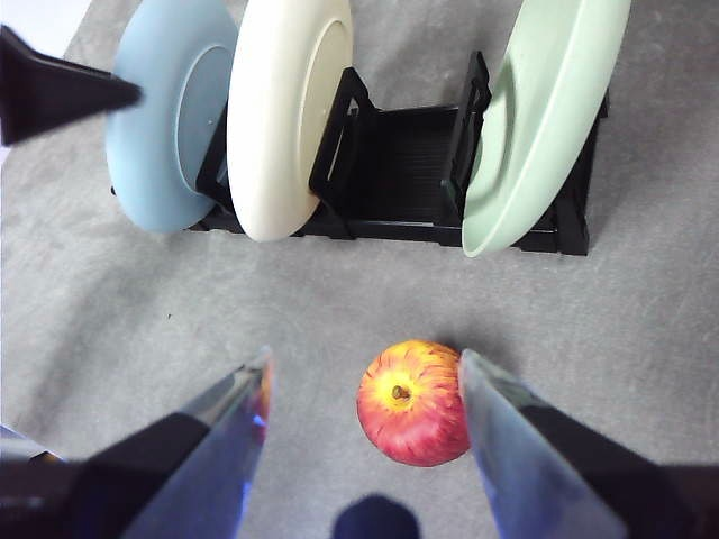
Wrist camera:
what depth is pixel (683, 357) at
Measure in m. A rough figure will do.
It's about 0.28 m away.
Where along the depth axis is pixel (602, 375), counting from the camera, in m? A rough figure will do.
Around 0.30 m.
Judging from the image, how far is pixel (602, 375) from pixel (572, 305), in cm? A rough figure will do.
Roughly 5 cm.
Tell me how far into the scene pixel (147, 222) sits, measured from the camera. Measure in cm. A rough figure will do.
Roughly 38 cm from the viewpoint.
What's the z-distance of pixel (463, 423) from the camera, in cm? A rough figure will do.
I'd estimate 27 cm.
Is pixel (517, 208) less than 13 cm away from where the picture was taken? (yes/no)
no
